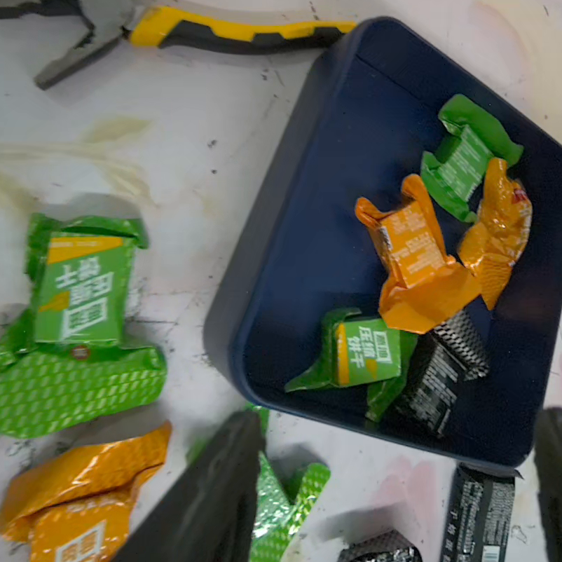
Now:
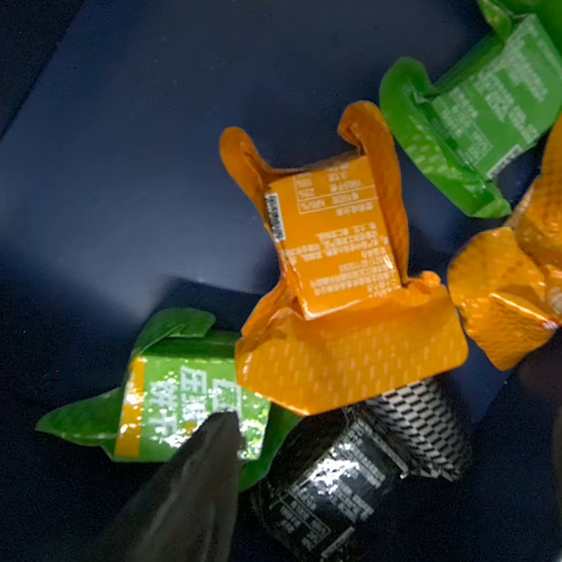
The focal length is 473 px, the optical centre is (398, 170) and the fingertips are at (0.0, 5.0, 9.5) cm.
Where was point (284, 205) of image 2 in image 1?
[389, 231]
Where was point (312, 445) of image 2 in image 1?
[422, 362]
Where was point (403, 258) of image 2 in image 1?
[442, 247]
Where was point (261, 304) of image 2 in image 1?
[384, 287]
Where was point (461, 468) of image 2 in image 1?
[488, 365]
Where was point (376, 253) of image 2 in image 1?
[431, 246]
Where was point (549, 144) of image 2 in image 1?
[486, 180]
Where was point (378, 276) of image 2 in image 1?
[434, 258]
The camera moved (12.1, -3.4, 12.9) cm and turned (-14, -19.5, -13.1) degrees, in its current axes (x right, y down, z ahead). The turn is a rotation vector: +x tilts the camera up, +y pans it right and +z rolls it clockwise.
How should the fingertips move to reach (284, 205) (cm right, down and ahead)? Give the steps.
Same point in image 1: (389, 231)
Lens distortion: small
With the camera's turn undone = (389, 231) rotated by (14, 19.5, 13.1) degrees = (554, 130)
Parallax in x = 554 − 284 = 270 px
Pixels from centre = 554 − 398 = 156 px
Depth = (focal length × move right − pixels from centre × move ahead) ÷ parallax = (473 × 12.1 − 156 × 12.9) ÷ 270 = (5723.3 − 2012.4) ÷ 270 = 3710.9 ÷ 270 = 13.7 cm
Right of the camera = (x − centre x) × depth ÷ focal length = (284 − 398) × 13.7 ÷ 473 = -3.3 cm
Down from the camera = (y − centre y) × depth ÷ focal length = (205 − 170) × 13.7 ÷ 473 = 1.0 cm
Offset = (right, down, depth) − fingertips = (-3.3, 1.0, 13.7) − (0.0, 5.0, 9.5) = (-3.3, -4.0, 4.2) cm
Between the fingers? no
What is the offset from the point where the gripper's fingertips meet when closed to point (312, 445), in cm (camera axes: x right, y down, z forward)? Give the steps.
Same point in image 1: (422, 362)
Lens distortion: small
With the camera's turn undone = (422, 362) rotated by (14, 19.5, 13.1) degrees = (552, 264)
Parallax in x = 552 − 312 = 240 px
Pixels from centre = 552 − 398 = 154 px
Depth = (focal length × move right − pixels from centre × move ahead) ÷ parallax = (473 × 12.1 − 154 × 12.9) ÷ 240 = (5723.3 − 1986.6) ÷ 240 = 3736.7 ÷ 240 = 15.6 cm
Right of the camera ≈ -2.8 cm
Down from the camera ≈ 8.6 cm
Offset = (right, down, depth) − fingertips = (-2.8, 8.6, 15.6) − (0.0, 5.0, 9.5) = (-2.8, 3.6, 6.1) cm
Between the fingers? no
